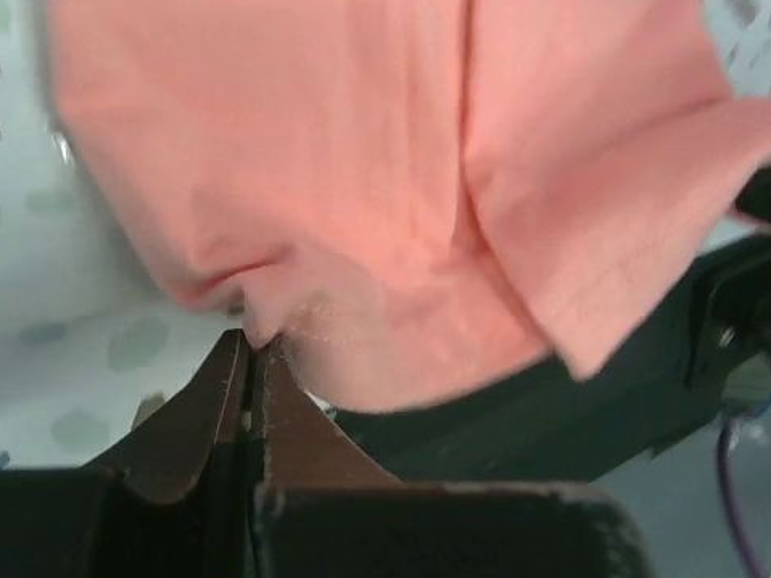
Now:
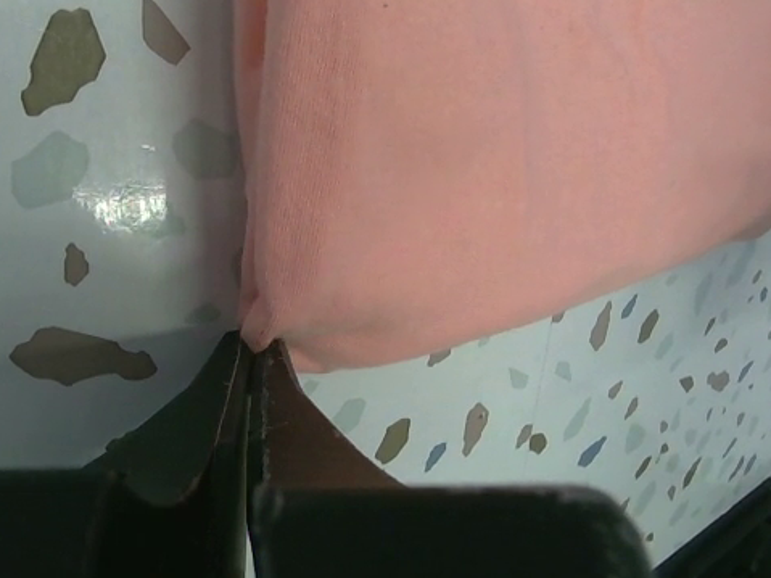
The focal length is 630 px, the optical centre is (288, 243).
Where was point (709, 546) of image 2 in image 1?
[739, 262]
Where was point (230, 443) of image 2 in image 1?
on the gripper
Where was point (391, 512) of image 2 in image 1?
on the gripper
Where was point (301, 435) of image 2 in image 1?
on the gripper
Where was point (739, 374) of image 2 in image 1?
out of view
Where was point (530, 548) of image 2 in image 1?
on the gripper
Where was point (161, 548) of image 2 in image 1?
on the gripper
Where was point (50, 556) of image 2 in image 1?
on the gripper
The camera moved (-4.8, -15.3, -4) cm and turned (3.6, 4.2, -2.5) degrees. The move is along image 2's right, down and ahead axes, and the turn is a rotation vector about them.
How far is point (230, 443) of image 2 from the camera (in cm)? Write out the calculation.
Same point in image 1: it moves with the camera, so can't triangulate
Estimated depth ≈ 8.5 cm
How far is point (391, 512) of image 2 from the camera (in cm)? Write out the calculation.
Same point in image 1: it moves with the camera, so can't triangulate
Estimated depth ≈ 3.2 cm
